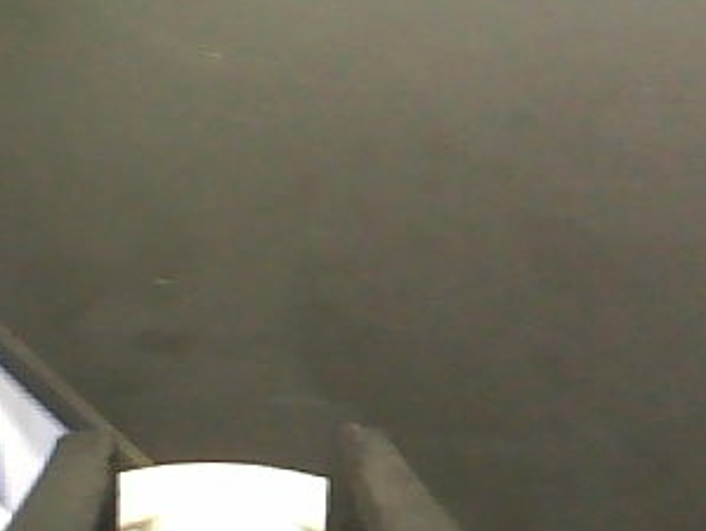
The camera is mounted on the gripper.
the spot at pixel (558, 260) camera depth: 488 mm
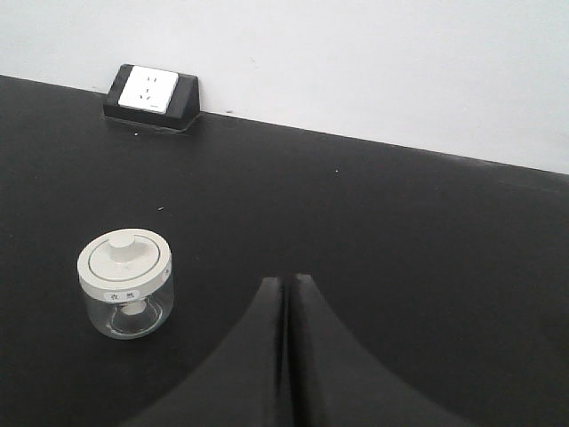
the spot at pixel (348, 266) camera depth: 535 mm
